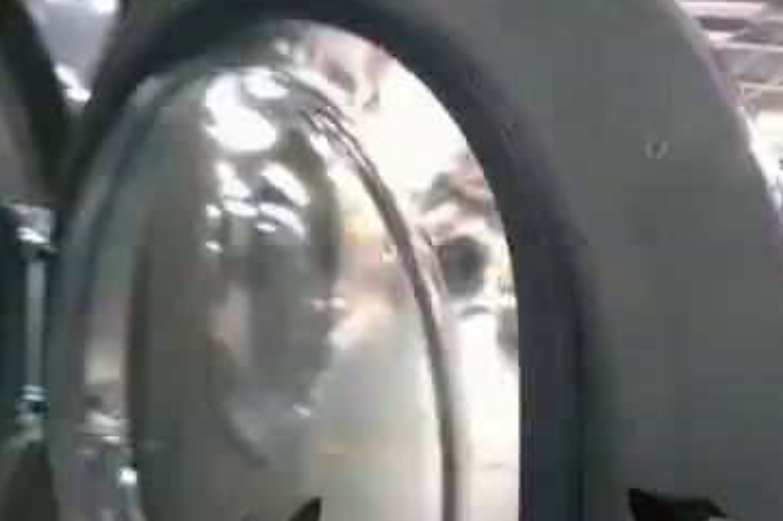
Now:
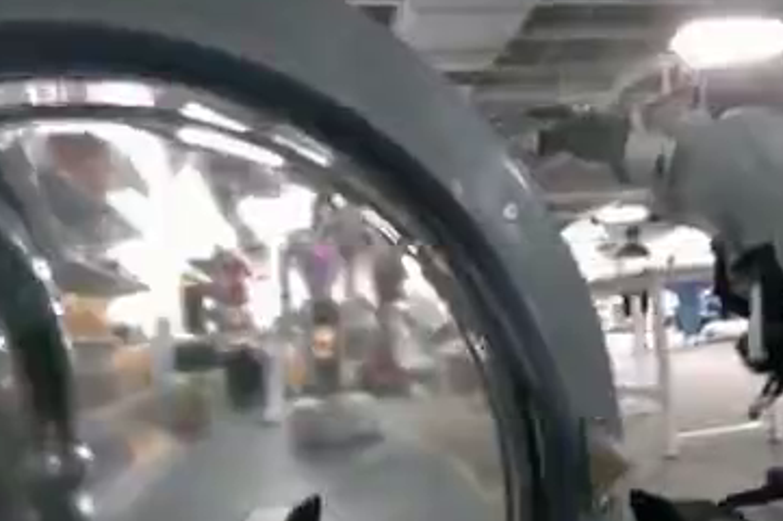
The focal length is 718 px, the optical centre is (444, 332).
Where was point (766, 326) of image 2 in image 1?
out of view
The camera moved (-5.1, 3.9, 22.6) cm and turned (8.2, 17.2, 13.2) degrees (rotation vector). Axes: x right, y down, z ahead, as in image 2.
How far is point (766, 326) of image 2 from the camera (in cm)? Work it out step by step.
Same point in image 1: out of view, so can't triangulate
Estimated depth ≈ 162.5 cm
